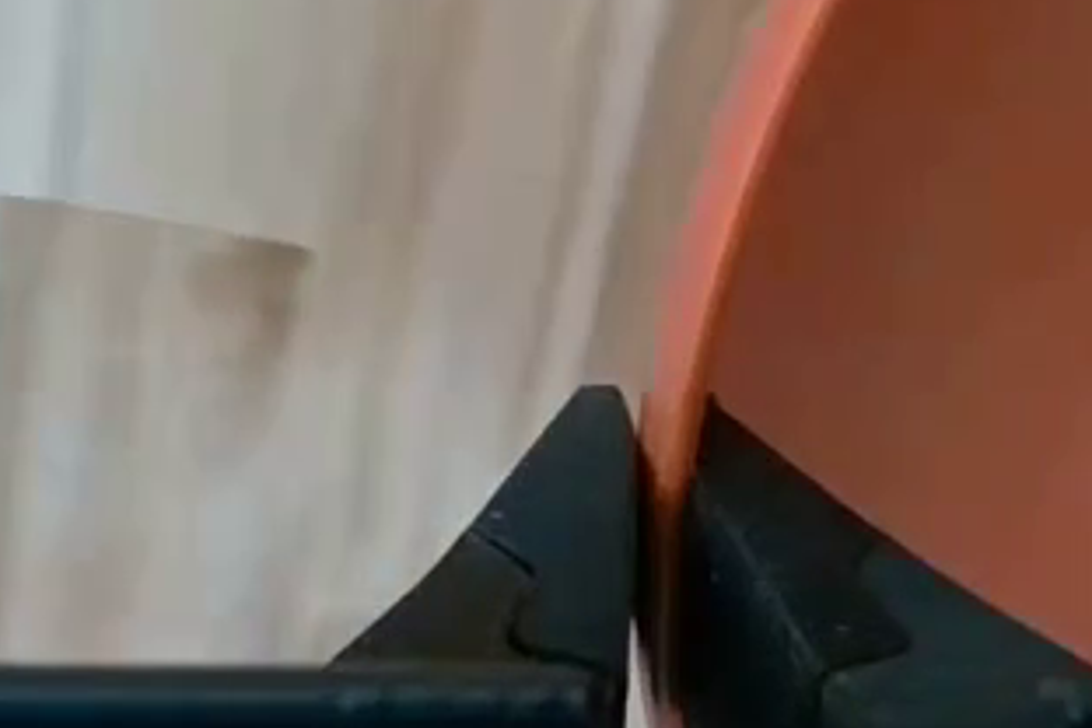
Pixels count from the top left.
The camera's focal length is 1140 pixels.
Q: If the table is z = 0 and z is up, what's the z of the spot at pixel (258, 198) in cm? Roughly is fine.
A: About 0 centimetres
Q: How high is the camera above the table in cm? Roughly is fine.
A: About 17 centimetres
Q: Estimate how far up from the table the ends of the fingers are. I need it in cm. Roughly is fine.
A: About 7 centimetres
